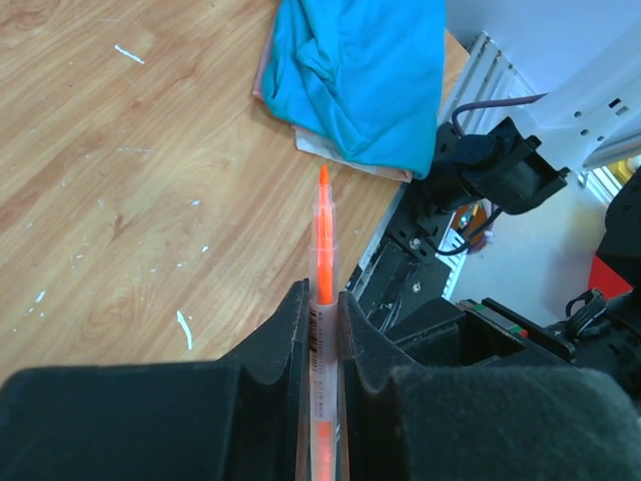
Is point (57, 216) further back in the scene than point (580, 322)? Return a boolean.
True
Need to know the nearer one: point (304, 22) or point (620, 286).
point (304, 22)
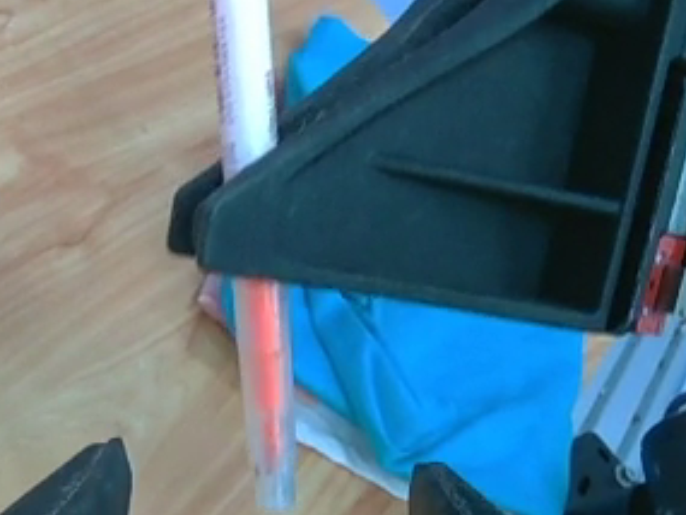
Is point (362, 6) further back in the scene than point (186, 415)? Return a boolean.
True
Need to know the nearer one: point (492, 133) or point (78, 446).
point (492, 133)
